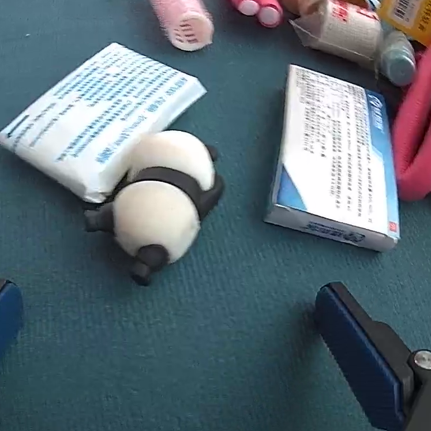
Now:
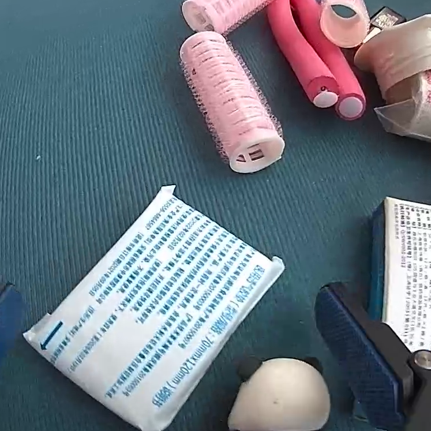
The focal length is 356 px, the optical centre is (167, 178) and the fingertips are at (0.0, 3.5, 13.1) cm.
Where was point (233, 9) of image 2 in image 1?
out of view
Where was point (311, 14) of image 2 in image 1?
out of view
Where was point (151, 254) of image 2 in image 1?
[103, 70]
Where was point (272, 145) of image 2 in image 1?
[202, 27]
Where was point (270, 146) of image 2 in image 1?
[201, 29]
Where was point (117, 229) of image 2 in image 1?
[80, 64]
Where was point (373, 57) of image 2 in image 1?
out of view
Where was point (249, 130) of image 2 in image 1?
[185, 11]
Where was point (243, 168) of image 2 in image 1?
[182, 45]
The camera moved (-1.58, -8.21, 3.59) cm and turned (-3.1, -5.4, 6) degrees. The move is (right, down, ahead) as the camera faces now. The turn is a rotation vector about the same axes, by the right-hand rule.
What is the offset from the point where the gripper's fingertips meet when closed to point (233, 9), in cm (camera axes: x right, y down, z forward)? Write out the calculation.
Match in image 1: out of view, so can't triangulate
Depth by eye ~ 17.2 cm
Right of the camera ~ 3.5 cm
Down from the camera ~ -9.0 cm
Offset = (right, down, depth) - fingertips = (3.5, -9.0, 17.2) - (0.0, 3.5, 13.1) = (3.5, -12.5, 4.1) cm
Between the fingers? no
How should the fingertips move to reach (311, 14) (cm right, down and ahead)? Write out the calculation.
Match in image 1: out of view, so can't triangulate
Depth by eye ~ 17.9 cm
Right of the camera ~ 8.4 cm
Down from the camera ~ -9.5 cm
Offset = (right, down, depth) - fingertips = (8.4, -9.5, 17.9) - (0.0, 3.5, 13.1) = (8.4, -13.0, 4.8) cm
Between the fingers? no
